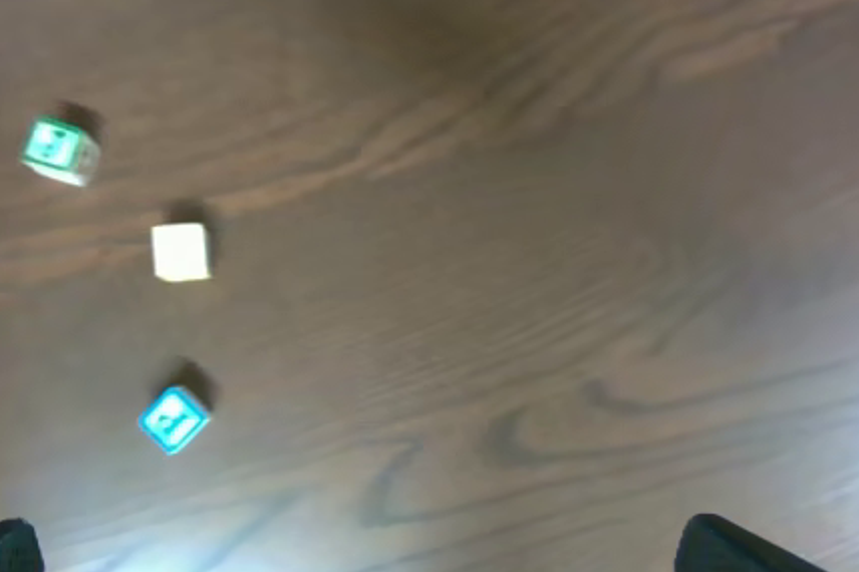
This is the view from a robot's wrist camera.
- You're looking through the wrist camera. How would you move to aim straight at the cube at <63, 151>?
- left 179 millimeters, then up 4 millimeters
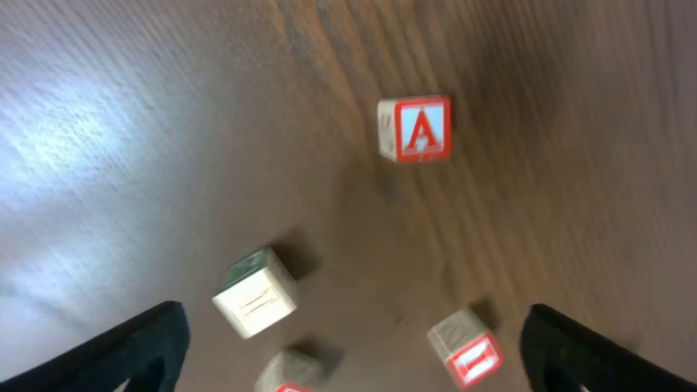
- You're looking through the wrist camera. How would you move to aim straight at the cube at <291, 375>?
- left 35 millimeters, then down 117 millimeters
